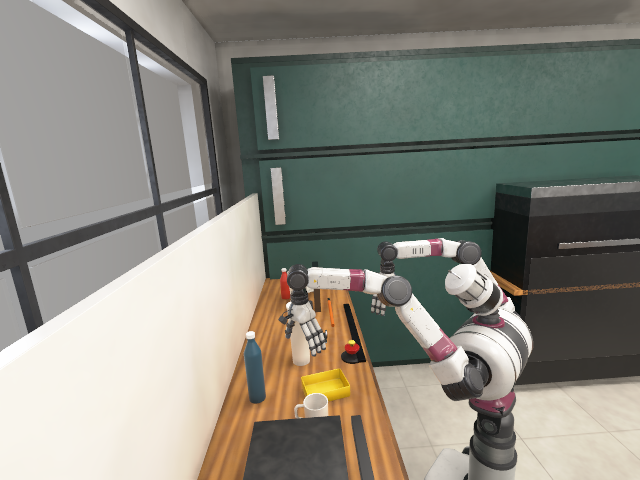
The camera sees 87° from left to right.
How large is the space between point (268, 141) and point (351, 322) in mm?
1484

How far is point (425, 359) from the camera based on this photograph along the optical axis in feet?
10.178

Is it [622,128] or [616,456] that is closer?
[616,456]

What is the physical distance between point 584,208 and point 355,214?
1593mm

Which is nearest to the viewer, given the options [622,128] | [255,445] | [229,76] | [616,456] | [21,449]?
[21,449]

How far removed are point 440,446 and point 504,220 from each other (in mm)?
1697

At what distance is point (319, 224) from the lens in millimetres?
2729

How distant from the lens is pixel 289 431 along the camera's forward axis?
1008 mm

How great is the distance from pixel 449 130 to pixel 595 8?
175.7cm

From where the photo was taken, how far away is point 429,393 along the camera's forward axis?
2722 millimetres

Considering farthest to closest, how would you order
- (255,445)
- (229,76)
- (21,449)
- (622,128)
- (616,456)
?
(229,76) > (622,128) > (616,456) > (255,445) > (21,449)

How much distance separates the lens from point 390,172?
2.656 m

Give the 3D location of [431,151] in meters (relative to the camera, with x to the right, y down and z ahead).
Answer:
(0.871, -0.692, 2.632)

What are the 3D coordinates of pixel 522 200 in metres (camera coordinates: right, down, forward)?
(1.439, -0.281, 2.393)

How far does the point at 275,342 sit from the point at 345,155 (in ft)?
5.040

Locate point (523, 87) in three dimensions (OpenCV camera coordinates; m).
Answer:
(1.541, -1.155, 2.550)

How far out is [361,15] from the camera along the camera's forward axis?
2730 millimetres

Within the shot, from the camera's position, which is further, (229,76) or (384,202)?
(229,76)

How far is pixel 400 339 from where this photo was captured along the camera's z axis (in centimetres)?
300.0

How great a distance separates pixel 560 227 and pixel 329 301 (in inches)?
66.81

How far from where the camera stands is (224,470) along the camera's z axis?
3.556 ft

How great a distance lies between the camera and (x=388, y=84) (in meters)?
2.506

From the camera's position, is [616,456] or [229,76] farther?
[229,76]
